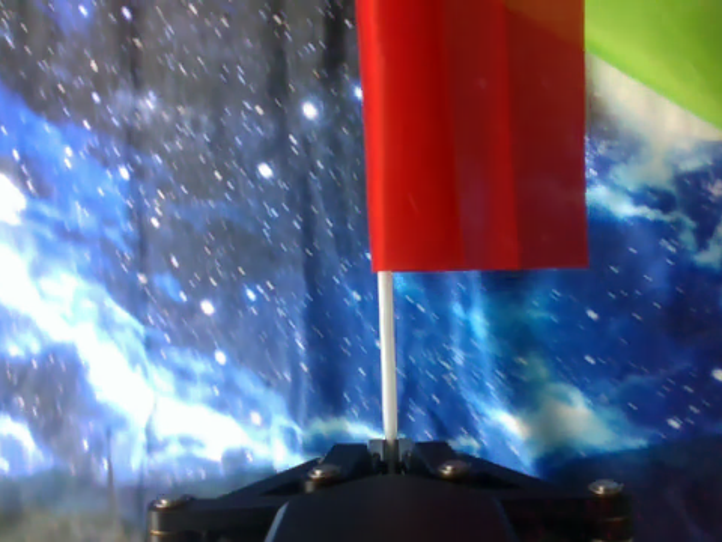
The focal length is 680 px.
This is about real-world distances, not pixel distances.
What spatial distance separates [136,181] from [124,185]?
0.038 ft

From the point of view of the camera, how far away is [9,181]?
0.566 m

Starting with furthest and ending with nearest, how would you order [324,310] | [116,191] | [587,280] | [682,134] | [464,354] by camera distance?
[116,191], [324,310], [464,354], [587,280], [682,134]

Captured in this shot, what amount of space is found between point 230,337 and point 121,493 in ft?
0.578

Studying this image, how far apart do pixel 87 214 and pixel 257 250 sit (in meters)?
0.147

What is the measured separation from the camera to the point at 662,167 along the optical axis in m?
0.395

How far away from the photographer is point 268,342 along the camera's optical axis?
510 millimetres

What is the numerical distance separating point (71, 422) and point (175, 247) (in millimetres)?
186

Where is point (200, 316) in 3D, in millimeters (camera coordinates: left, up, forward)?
(122, -35, 526)

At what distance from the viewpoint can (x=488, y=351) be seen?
45.0 cm

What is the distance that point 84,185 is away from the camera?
542 mm

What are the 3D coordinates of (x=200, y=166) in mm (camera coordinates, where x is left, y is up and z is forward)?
(117, 76, 504)

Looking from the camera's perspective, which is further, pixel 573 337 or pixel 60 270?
pixel 60 270

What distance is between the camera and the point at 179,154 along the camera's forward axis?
0.508m

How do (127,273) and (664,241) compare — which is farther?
(127,273)

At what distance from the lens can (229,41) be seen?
47.9 centimetres

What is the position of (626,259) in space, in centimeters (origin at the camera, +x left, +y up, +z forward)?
(-16.4, 0.7, 41.2)

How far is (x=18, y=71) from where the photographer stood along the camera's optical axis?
544 millimetres

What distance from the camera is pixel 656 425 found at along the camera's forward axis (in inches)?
16.67

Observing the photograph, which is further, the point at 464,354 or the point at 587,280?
the point at 464,354

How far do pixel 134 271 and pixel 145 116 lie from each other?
11.9 cm

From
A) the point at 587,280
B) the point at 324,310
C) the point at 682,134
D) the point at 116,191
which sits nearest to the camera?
the point at 682,134

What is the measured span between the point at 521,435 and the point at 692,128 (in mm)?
221
